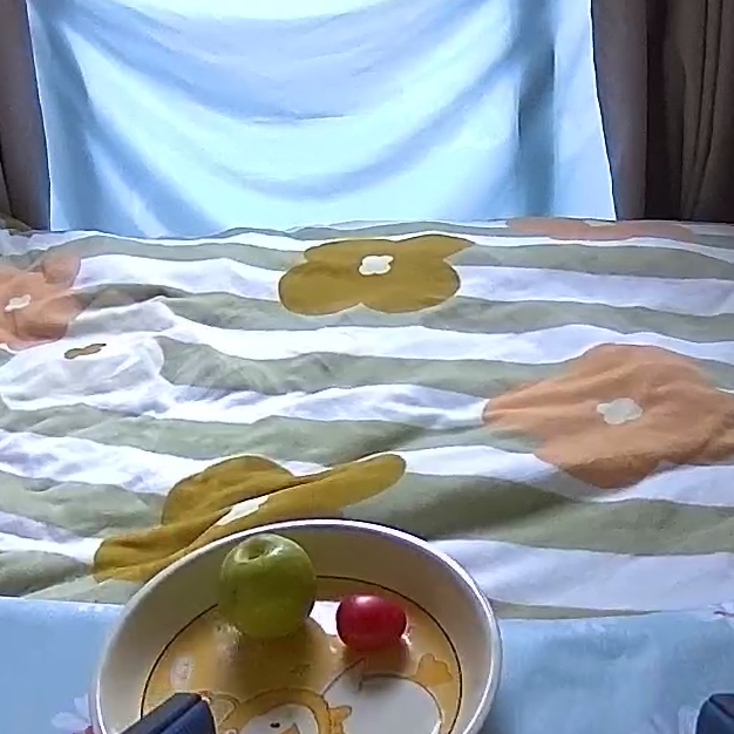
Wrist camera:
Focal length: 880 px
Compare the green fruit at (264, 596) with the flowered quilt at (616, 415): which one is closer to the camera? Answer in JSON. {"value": "green fruit"}
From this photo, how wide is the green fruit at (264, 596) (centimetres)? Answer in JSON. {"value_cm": 4.9}
